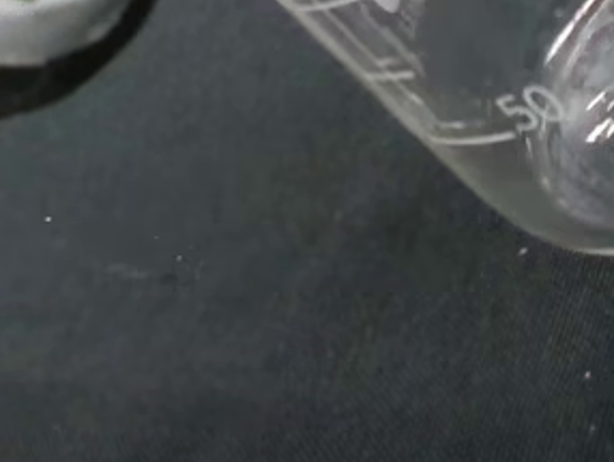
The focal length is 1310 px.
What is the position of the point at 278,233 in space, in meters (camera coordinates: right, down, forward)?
(-0.004, 0.000, 0.190)

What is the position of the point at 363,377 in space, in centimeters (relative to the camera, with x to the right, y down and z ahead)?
(0.7, 1.8, 16.3)

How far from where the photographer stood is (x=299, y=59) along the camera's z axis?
0.706ft

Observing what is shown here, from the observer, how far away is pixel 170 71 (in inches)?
9.35

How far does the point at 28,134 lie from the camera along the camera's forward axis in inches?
10.02

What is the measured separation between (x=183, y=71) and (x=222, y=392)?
7.7 centimetres

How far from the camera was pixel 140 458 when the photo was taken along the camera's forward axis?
0.178 metres

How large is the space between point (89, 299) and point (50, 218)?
0.028 meters

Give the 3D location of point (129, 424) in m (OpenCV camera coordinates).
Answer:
(-0.024, 0.027, 0.183)

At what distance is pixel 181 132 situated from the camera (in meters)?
0.222

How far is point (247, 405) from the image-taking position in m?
0.172

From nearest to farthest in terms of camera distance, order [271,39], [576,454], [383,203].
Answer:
1. [576,454]
2. [383,203]
3. [271,39]

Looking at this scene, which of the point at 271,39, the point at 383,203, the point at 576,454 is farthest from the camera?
the point at 271,39

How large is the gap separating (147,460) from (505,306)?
53 mm

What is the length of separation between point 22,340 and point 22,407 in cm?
1.4

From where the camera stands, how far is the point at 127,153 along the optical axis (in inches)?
8.99

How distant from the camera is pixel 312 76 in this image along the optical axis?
21.0 cm

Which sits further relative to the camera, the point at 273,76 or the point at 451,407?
the point at 273,76

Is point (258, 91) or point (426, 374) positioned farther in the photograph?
point (258, 91)

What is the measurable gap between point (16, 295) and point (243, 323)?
0.055m

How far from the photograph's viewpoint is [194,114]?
0.224 meters

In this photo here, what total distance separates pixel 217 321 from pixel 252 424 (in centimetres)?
2.1

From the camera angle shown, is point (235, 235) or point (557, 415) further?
point (235, 235)
